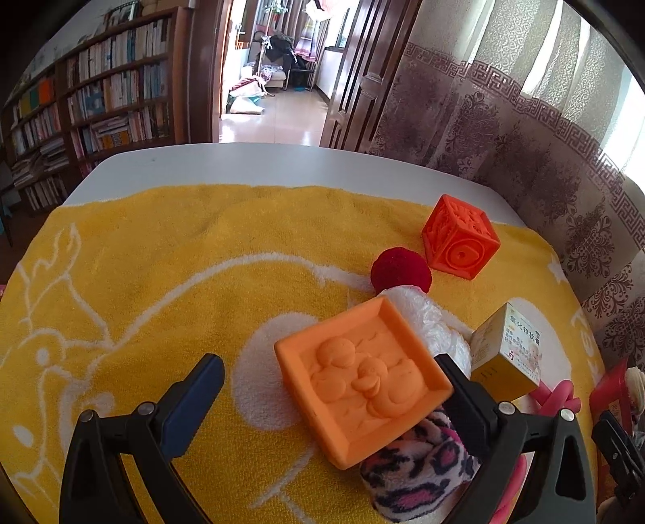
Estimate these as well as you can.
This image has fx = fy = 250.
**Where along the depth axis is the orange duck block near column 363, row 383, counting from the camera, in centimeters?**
approximately 8.2 cm

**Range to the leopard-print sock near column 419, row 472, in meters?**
approximately 0.072 m

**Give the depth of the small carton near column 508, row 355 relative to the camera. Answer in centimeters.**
approximately 11.3 cm

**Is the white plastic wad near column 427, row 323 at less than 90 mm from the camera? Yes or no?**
no

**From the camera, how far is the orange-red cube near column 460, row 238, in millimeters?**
approximately 185 mm

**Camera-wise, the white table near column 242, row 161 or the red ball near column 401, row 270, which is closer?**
the red ball

